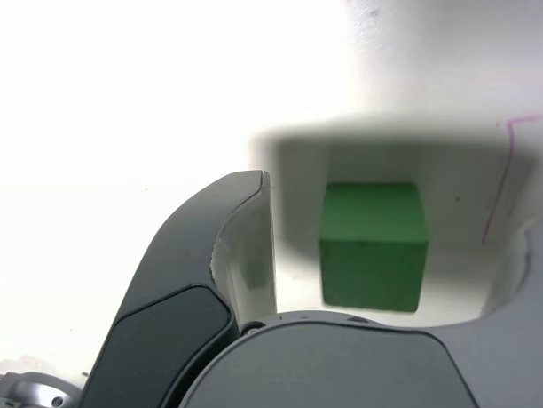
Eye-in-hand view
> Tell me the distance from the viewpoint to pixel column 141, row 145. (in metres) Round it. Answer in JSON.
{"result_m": 0.17}
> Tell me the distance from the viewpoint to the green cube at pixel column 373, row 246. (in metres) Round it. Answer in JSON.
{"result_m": 0.13}
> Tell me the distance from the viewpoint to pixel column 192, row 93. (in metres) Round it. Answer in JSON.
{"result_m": 0.15}
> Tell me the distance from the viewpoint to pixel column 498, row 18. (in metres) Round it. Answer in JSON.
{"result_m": 0.11}
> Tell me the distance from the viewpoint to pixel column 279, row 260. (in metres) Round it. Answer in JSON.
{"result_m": 0.20}
